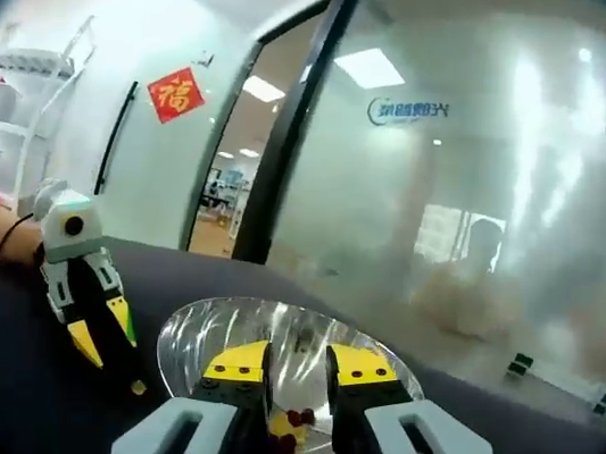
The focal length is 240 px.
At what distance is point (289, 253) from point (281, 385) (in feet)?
1.986

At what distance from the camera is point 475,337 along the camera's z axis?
13.68 inches

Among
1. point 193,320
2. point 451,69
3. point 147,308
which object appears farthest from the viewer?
point 451,69

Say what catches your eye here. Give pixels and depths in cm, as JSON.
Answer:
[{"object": "steel bowl", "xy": [288, 372], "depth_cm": 19.1}]

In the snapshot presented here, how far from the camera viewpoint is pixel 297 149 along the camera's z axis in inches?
33.13

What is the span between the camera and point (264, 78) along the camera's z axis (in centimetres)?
145.5

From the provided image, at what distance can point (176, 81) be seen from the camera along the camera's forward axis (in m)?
1.311

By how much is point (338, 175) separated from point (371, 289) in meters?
0.337

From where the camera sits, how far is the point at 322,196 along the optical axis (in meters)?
0.718

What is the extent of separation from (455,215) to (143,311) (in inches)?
22.68

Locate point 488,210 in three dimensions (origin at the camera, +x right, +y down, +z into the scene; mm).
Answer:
(369, -34, 374)

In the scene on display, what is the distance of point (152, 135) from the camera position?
1.320 meters

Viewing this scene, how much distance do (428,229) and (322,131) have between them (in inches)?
19.28

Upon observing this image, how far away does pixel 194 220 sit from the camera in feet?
5.218

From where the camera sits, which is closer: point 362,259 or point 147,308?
point 147,308

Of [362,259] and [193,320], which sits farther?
[362,259]

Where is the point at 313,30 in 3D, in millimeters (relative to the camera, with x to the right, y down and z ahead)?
(70, -1224, 1117)

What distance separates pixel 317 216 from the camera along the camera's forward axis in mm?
720
